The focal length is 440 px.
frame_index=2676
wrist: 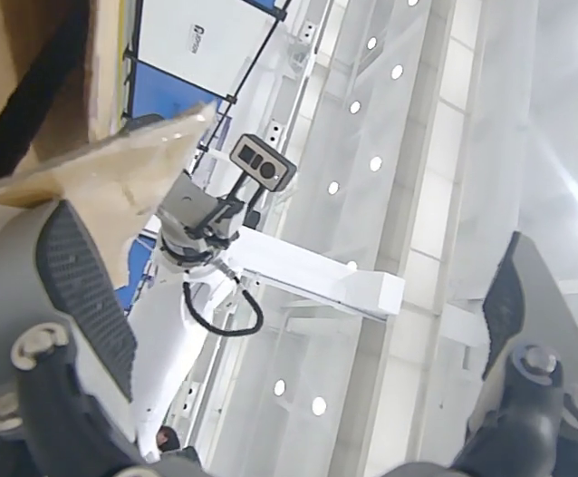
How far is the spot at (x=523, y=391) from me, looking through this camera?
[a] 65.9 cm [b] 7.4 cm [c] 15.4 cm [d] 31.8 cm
[b]
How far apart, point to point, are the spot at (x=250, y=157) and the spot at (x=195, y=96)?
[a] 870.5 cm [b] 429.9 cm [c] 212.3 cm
[b]
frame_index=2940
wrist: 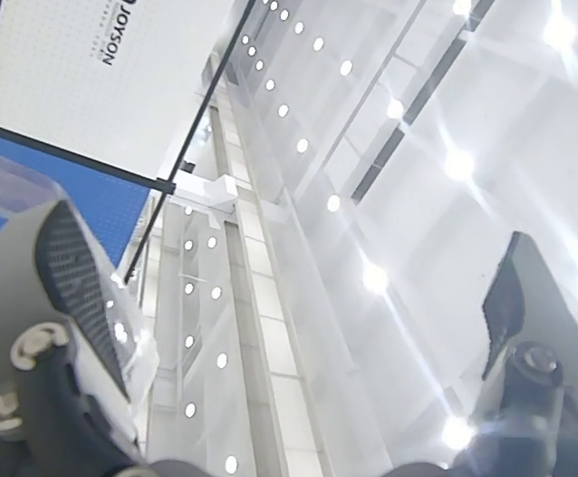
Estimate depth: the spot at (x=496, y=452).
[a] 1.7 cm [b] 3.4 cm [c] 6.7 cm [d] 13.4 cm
[c]
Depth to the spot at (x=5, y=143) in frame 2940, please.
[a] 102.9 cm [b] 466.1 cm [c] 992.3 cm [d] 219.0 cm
[d]
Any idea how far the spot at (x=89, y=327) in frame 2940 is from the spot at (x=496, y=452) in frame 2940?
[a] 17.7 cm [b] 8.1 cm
[b]
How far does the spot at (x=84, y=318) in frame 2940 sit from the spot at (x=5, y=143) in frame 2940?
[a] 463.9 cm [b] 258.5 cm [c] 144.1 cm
[b]
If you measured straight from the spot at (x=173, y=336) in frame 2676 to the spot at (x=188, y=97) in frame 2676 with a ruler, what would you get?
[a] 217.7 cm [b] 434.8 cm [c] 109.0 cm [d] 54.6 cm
[b]
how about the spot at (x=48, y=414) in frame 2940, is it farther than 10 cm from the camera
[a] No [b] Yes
[a]
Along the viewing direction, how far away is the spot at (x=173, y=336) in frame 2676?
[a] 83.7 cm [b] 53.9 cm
[b]
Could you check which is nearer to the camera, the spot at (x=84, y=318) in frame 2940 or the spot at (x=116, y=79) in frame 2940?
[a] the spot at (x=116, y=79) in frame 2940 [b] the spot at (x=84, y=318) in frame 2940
[b]
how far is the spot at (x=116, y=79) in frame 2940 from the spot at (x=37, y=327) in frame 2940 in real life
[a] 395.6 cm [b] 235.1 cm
[b]
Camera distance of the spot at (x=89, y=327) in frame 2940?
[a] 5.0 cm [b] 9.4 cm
[b]
